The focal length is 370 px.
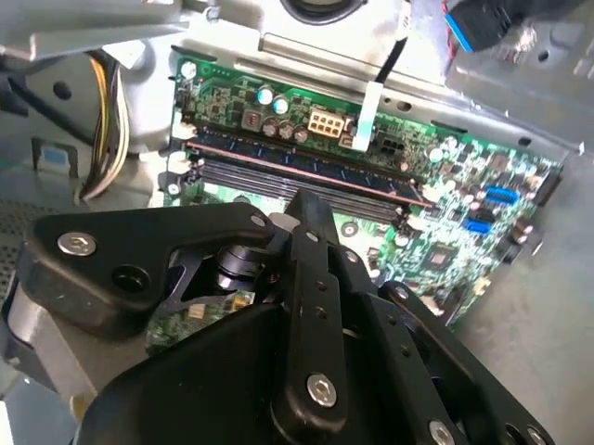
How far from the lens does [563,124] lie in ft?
0.418

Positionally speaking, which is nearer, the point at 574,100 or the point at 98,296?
the point at 98,296

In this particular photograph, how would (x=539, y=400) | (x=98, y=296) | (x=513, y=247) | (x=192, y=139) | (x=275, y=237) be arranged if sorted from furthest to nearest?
(x=513, y=247) → (x=539, y=400) → (x=192, y=139) → (x=275, y=237) → (x=98, y=296)

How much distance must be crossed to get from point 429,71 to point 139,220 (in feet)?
0.640

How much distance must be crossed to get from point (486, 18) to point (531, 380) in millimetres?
212

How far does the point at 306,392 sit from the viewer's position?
0.061 meters

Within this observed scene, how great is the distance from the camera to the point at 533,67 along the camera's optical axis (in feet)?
0.473

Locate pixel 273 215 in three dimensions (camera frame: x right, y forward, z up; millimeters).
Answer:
(-8, 131, 2)

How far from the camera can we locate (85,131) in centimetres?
22.0

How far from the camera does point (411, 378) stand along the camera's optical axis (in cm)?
7.3

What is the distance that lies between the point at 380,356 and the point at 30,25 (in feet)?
0.325

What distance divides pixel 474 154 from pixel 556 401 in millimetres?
152

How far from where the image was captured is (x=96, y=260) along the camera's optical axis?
0.224ft

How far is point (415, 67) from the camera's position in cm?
21.4

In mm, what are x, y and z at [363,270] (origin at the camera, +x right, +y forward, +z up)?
(22, 120, -16)

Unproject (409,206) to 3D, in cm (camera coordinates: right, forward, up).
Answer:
(7.3, 23.7, 1.0)

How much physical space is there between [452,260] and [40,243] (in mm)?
258

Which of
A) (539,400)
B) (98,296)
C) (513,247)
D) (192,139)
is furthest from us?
(513,247)

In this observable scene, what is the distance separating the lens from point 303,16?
0.193 meters

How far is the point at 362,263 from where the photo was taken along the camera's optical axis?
125 millimetres

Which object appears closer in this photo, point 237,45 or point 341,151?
point 237,45

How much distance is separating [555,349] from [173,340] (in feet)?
0.876

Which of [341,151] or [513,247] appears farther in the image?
[513,247]
